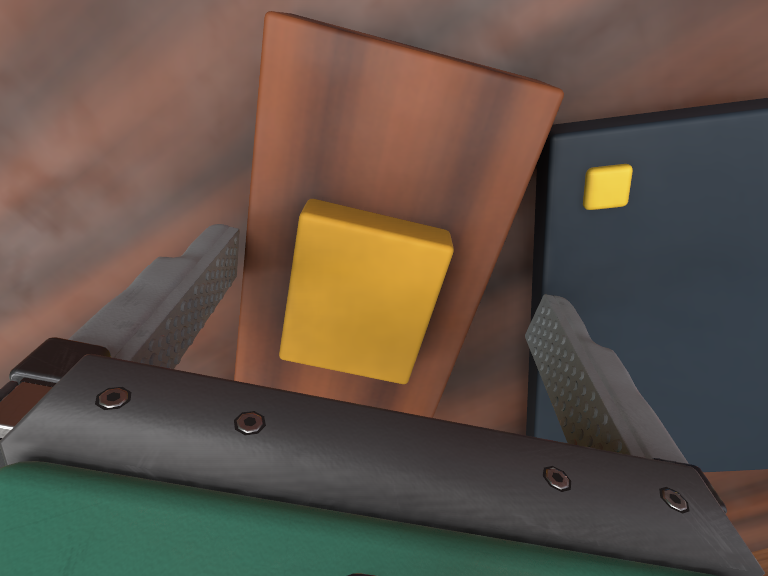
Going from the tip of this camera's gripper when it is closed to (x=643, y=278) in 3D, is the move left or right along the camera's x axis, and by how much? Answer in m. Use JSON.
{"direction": "right", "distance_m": 0.099}

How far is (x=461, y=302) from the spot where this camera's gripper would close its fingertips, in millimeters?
28

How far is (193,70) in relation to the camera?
160 millimetres

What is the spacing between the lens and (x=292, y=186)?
5.86 inches

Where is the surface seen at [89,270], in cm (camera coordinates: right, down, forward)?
(-13.4, -0.8, 20.3)

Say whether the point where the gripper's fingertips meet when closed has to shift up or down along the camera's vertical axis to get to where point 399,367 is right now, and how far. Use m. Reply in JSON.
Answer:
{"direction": "down", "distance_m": 0.031}

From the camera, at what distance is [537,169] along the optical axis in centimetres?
17.0

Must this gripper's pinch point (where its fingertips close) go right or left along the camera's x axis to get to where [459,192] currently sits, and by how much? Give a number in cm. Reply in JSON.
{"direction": "right", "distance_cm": 2.3}

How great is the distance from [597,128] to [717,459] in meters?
0.185

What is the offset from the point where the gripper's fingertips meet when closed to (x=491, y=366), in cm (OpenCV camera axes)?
(5.1, 4.0, 5.8)

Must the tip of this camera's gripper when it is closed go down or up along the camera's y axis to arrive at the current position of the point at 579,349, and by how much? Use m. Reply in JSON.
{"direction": "down", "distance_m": 0.020}

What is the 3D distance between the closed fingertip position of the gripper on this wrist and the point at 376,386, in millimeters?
52

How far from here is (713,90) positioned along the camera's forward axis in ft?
0.515

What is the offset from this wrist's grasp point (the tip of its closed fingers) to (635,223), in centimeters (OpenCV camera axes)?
(9.0, -2.2, -0.1)

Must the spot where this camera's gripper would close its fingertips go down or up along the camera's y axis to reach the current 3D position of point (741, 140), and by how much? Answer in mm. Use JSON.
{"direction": "up", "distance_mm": 48}

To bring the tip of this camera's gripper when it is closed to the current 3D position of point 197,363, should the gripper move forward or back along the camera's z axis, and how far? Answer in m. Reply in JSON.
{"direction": "forward", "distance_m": 0.064}

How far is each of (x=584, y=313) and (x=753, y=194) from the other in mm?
69

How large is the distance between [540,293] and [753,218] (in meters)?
0.077

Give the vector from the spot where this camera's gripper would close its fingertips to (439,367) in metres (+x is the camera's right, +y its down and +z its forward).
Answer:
(0.021, 0.034, 0.021)

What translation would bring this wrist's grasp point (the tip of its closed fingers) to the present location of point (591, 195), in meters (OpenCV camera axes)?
(0.070, -0.031, -0.009)
